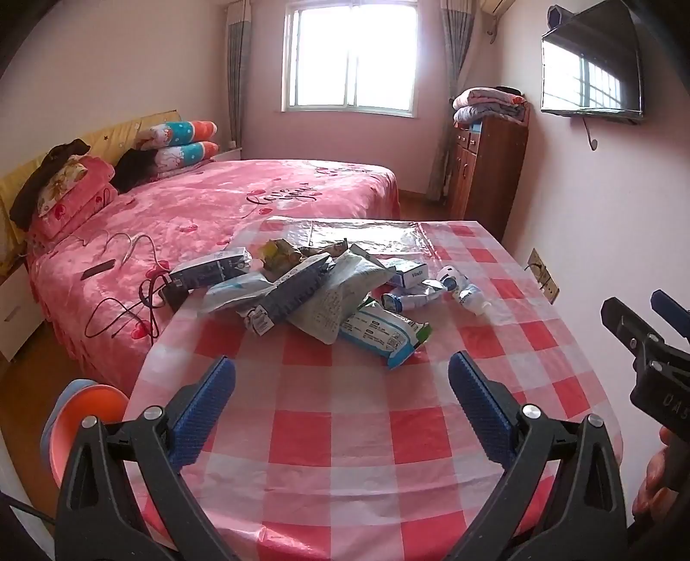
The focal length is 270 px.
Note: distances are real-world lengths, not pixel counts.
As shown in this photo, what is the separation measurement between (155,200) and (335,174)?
101.3cm

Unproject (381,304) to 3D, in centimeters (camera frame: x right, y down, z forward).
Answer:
(5.7, 3.2, 36.8)

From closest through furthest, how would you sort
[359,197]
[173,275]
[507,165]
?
1. [173,275]
2. [359,197]
3. [507,165]

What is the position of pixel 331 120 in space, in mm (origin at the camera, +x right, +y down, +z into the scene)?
(-102, -1686, 2396)

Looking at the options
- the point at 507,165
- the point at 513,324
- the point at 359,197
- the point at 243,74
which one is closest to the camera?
the point at 513,324

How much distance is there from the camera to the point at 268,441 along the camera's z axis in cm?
20.5

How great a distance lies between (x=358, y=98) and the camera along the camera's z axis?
89.82 inches

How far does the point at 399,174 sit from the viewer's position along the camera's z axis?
8.322ft

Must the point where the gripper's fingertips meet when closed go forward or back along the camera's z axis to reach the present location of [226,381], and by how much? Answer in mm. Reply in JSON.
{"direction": "back", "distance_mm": 30}

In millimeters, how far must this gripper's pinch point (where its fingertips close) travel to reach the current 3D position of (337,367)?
161

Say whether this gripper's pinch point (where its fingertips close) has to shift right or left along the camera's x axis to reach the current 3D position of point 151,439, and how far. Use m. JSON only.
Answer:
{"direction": "left", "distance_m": 0.053}

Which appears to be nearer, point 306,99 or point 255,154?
point 306,99

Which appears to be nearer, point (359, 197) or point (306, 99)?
point (359, 197)

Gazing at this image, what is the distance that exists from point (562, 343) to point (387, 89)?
276.1cm

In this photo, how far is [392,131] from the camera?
7.581ft

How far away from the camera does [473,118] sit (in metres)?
1.221

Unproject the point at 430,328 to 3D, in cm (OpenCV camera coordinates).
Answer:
(10.6, 5.6, 30.0)

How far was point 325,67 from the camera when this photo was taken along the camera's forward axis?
7.037ft

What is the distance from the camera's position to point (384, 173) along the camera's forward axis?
1536 millimetres

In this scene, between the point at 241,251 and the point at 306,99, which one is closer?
the point at 241,251

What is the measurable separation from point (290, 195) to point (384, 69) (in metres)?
2.143

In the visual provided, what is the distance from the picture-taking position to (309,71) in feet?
7.220

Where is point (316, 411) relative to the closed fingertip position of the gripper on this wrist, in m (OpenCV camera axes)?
(-0.024, 0.091, 0.105)

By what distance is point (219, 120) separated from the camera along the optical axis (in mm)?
2495

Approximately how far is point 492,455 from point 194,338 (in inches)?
13.20

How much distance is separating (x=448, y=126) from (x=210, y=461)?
2714 mm

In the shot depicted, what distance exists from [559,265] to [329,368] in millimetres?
1065
